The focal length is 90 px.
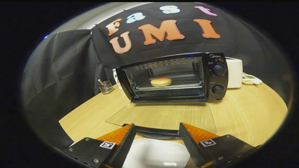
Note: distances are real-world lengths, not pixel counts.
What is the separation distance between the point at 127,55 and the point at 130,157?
3.711 ft

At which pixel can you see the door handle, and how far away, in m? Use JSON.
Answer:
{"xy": [154, 130], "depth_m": 0.169}

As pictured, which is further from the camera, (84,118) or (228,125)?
(84,118)

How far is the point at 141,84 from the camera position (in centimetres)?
39.2

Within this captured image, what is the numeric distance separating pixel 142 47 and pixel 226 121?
1016 millimetres

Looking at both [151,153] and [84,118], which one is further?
[84,118]

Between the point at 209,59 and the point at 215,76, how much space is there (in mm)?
54

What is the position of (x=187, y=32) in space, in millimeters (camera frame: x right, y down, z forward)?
(332, -569, 692)

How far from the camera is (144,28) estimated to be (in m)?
0.82

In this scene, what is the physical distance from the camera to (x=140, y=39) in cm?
90.8

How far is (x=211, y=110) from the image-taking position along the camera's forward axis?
0.22 m

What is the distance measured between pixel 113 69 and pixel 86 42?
3.215 ft

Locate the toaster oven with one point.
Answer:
(171, 78)

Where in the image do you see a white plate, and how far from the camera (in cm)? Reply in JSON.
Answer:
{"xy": [154, 157], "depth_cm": 12.5}

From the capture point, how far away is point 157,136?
0.17 m

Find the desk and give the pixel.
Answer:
(245, 115)

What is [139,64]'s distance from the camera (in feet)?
0.95

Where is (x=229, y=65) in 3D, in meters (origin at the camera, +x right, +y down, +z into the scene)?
(0.323, -0.101, 0.271)

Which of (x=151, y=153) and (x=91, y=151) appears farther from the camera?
(x=151, y=153)

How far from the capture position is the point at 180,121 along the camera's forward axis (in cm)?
21.9

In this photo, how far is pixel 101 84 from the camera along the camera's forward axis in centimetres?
72.0
